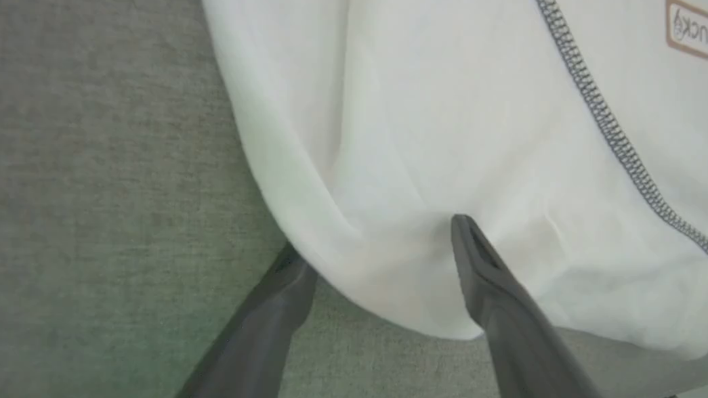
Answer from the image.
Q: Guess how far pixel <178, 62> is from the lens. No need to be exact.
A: Roughly 4 inches.
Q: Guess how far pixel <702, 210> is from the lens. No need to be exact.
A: Roughly 6 inches.
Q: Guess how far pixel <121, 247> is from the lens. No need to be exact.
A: Roughly 4 inches.
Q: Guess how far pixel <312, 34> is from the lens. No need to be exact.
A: Roughly 4 inches.
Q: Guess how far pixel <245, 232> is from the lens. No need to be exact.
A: Roughly 4 inches.
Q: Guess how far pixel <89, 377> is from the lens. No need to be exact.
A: Roughly 4 inches.
